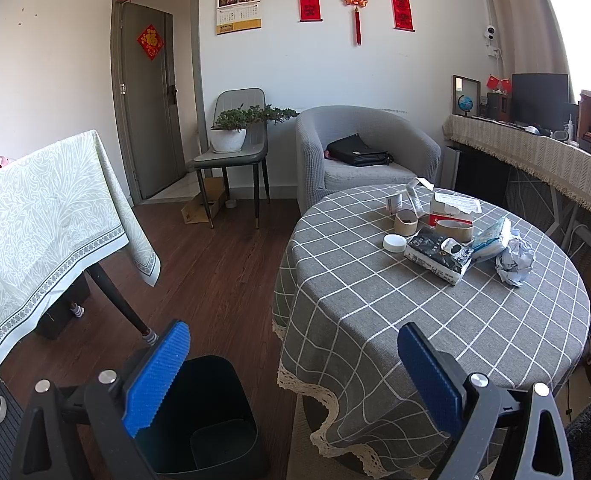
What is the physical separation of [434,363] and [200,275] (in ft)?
3.909

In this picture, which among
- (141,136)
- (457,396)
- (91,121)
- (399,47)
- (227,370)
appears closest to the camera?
(457,396)

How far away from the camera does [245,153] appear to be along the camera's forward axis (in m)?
1.403

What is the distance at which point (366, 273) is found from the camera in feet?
0.912

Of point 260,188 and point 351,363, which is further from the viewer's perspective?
point 260,188

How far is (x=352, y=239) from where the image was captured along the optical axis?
34.5cm

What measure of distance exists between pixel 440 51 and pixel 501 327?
193.9cm

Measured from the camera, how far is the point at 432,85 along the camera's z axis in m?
1.403

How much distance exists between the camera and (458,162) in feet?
4.567

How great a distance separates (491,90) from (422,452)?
2199mm

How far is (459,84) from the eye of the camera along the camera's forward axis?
4.390 feet

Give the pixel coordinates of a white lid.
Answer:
(395, 243)

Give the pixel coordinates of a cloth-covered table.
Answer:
(25, 230)

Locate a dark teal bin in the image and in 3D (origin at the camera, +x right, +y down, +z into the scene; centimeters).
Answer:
[203,414], at (-22.8, 43.3, 51.8)

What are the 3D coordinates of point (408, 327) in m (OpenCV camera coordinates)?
(0.048, 0.037, 0.100)

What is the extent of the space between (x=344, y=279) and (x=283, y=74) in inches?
66.39

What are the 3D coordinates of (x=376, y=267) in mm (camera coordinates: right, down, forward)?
(92, 31, 289)

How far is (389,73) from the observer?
55.82 inches

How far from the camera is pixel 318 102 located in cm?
157.8

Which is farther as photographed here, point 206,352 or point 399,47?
point 399,47
